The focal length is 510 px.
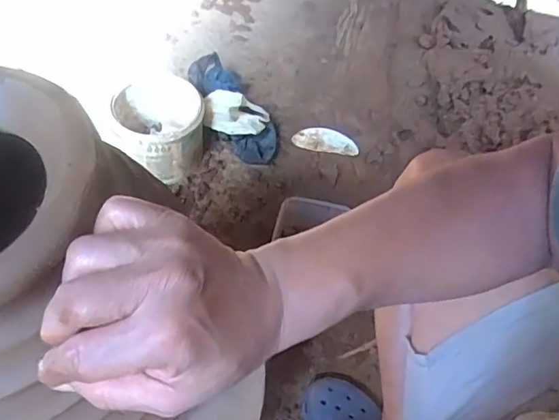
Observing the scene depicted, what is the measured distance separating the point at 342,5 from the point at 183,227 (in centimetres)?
128.4

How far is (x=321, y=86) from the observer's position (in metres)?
1.183

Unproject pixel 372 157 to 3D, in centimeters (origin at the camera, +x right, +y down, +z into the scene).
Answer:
(19.4, -11.0, 107.5)

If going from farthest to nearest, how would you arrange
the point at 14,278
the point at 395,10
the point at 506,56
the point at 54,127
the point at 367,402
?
the point at 395,10 > the point at 506,56 > the point at 367,402 > the point at 54,127 > the point at 14,278

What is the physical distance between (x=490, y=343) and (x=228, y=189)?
0.609 metres

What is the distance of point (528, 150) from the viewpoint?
37.2cm

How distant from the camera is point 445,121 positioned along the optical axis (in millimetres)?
1031

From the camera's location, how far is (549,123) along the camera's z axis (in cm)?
94.8

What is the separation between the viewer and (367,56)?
120.2 cm

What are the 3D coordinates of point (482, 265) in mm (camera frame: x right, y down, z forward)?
(133, 36, 341)

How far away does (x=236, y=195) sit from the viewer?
1.000 meters

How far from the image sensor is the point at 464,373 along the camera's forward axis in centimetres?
50.9

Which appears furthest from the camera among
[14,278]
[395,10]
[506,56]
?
[395,10]

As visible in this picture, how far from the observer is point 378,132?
111.2 cm

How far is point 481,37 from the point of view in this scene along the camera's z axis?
1.186 meters

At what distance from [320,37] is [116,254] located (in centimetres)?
114.4

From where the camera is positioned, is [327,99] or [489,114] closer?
[489,114]

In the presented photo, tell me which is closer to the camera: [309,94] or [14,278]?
[14,278]

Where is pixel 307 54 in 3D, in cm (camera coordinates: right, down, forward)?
(6.6, -37.2, 122.4)

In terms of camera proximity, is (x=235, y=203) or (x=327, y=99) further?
(x=327, y=99)

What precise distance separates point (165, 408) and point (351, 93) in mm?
1014

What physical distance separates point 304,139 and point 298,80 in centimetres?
18.3

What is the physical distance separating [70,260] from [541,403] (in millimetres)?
449
